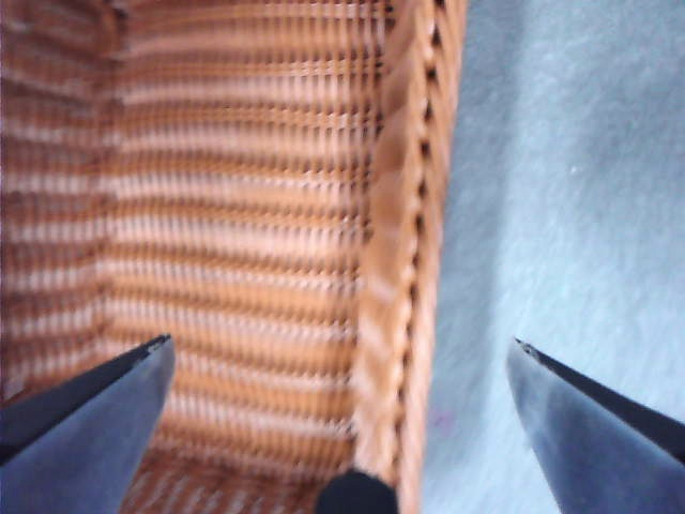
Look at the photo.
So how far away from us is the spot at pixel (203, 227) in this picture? About 22.9 cm
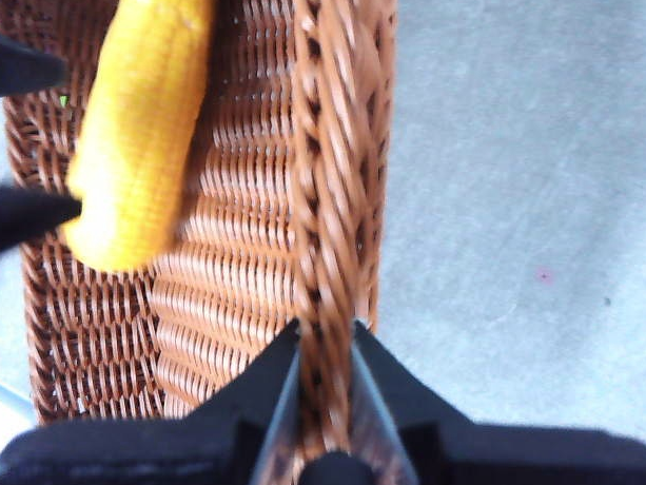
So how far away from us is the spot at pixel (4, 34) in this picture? About 21.5 cm
